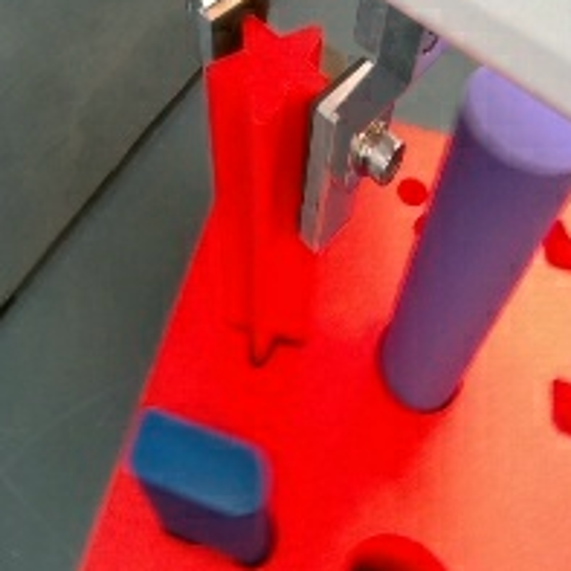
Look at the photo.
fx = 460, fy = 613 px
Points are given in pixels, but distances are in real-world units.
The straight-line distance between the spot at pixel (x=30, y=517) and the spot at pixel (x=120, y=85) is 211 mm.
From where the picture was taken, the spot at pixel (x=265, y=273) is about 148 mm away.
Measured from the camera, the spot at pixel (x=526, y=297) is 216 mm away.
